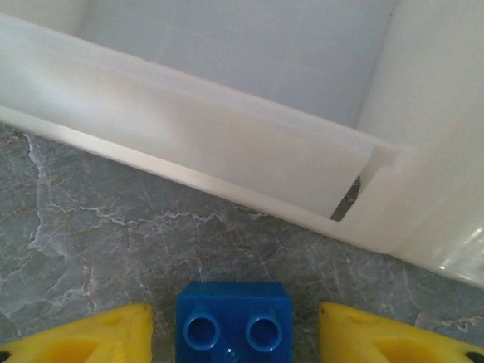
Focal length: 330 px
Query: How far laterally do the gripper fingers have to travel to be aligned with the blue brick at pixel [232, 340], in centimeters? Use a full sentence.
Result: Compared with the fingertips, the blue brick at pixel [232, 340] sits off to the side by 0.1cm left.
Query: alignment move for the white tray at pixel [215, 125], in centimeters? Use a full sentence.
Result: In its own frame, the gripper should go toward the white tray at pixel [215, 125] by 0.4cm left and 5.6cm up.
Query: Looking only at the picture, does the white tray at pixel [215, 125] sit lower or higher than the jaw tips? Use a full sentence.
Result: In the picture, the white tray at pixel [215, 125] appears higher than the jaw tips.
